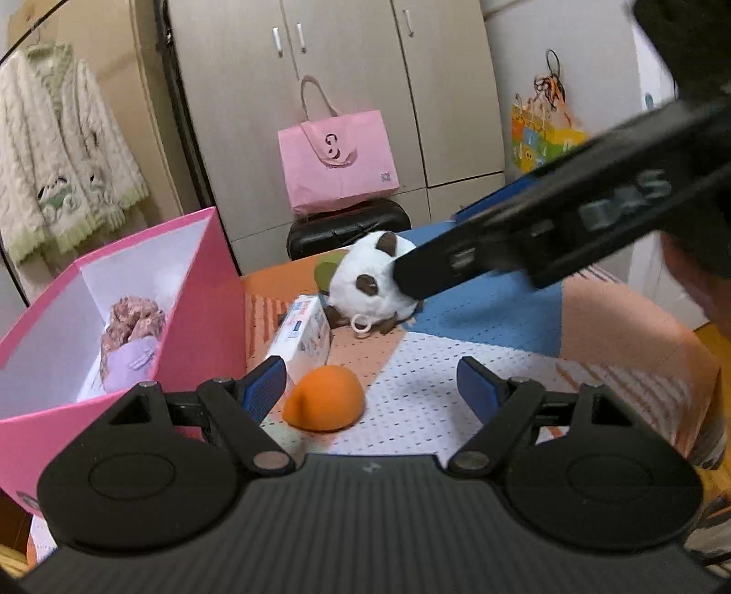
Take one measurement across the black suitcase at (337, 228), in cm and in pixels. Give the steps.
Real size ~ 34.3 cm
Edge pixels: (287, 242), (404, 211)
Apparent size = sqrt((404 - 287)**2 + (242 - 211)**2) = 121 px
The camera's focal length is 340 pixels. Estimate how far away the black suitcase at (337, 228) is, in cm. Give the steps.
Distance = focal length * real size / apparent size = 340 * 34.3 / 121 = 96.4 cm
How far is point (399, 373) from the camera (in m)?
0.238
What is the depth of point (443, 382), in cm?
22.2
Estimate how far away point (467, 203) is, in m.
1.227
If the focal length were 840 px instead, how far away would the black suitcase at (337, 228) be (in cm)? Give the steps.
Distance = focal length * real size / apparent size = 840 * 34.3 / 121 = 238.1 cm
